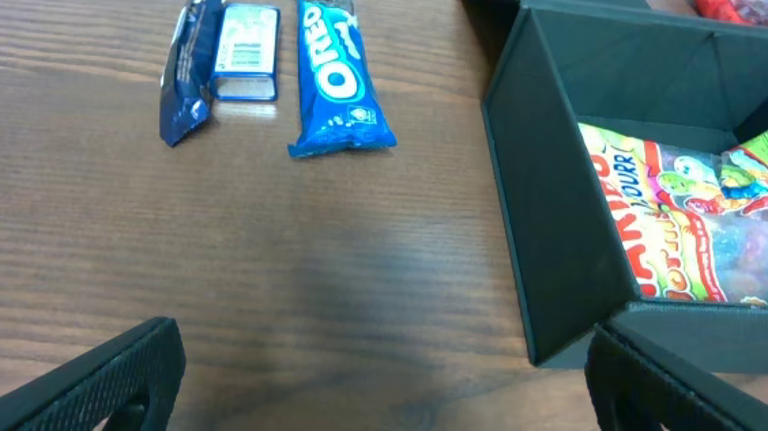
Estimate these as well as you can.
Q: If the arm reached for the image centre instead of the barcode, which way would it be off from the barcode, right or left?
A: right
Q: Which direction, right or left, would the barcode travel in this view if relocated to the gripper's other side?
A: right
